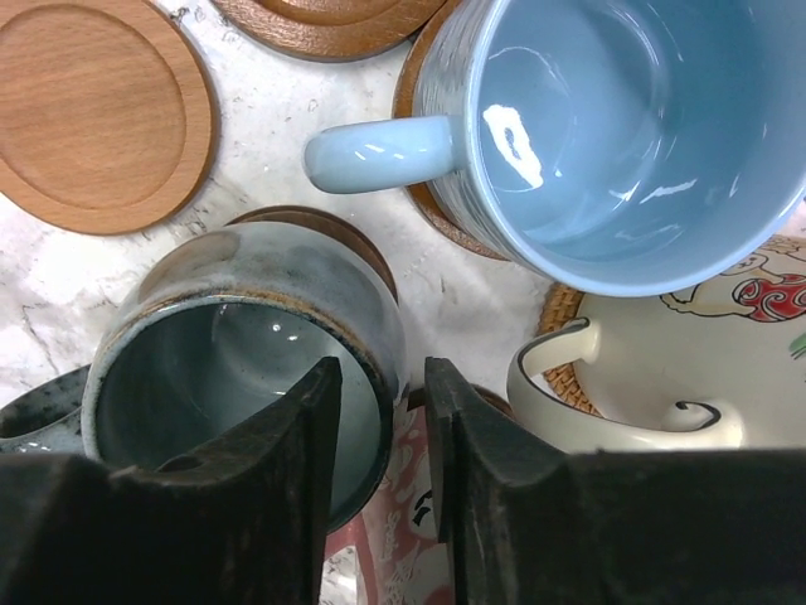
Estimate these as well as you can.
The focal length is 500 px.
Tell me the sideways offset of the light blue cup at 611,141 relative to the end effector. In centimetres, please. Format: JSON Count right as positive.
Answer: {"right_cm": 8.9}
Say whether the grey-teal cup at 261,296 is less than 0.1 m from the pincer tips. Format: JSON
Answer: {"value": true}
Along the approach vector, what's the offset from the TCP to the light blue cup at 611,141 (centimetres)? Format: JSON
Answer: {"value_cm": 8.9}
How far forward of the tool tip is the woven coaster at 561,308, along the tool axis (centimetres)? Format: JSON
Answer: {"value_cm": 5.9}
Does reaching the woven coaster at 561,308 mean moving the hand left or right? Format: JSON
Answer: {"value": "right"}
